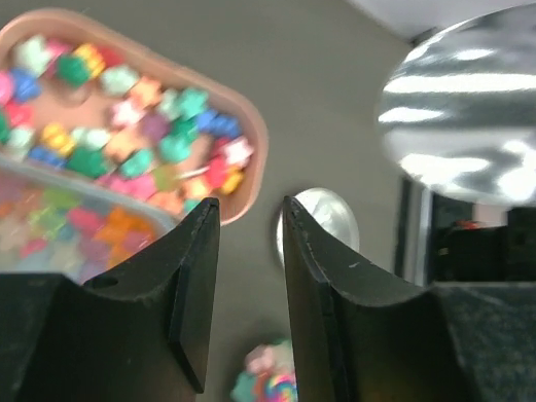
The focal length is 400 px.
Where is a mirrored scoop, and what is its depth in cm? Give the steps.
Pixel: (475, 103)
Edges: (474, 19), (474, 202)
Span in pixels = 202 − 19 = 183 px
Physical span ≈ 5.3 cm
Depth = focal length × physical span ÷ span in pixels = 400 × 5.3 ÷ 183 = 11.6 cm
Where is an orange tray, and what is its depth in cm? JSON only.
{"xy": [71, 27], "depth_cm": 26.2}
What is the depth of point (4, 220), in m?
0.232
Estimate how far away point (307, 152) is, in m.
0.384
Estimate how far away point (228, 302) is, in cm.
30.9
